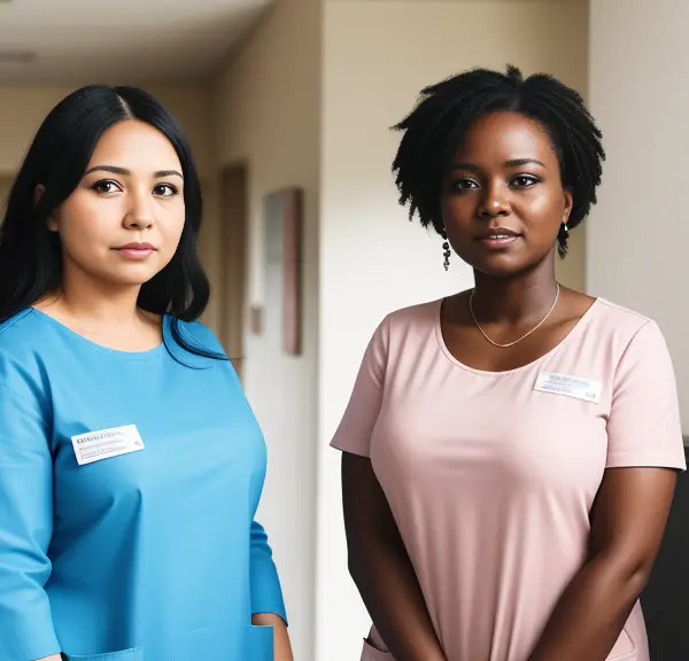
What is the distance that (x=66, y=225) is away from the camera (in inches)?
57.5

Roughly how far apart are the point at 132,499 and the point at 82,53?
16.8 feet

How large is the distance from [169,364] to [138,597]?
1.14ft

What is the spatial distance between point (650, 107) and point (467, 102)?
146 cm

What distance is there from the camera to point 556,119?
1.52 meters

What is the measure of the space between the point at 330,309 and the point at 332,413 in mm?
387

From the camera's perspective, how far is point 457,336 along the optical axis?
163 centimetres

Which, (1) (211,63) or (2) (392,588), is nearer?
(2) (392,588)

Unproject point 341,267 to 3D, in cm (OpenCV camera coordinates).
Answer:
(-1, -23, 384)

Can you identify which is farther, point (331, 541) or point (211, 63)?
point (211, 63)

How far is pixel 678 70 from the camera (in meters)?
2.70

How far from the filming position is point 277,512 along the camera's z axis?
4.92m

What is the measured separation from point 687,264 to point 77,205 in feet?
5.62

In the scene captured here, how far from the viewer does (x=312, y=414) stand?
13.1 ft

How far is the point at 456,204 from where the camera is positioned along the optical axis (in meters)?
1.51

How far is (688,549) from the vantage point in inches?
75.6

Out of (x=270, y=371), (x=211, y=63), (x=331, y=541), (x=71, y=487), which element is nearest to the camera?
(x=71, y=487)

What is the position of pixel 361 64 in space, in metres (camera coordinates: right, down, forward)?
(0.06, -0.98, 3.83)

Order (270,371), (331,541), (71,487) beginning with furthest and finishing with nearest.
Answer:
(270,371) → (331,541) → (71,487)

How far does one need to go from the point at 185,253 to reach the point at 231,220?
5.19m

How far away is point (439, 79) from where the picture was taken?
384 centimetres

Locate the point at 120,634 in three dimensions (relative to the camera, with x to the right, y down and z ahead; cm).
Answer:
(-31, 42, 144)

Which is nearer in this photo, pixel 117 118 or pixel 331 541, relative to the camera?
pixel 117 118
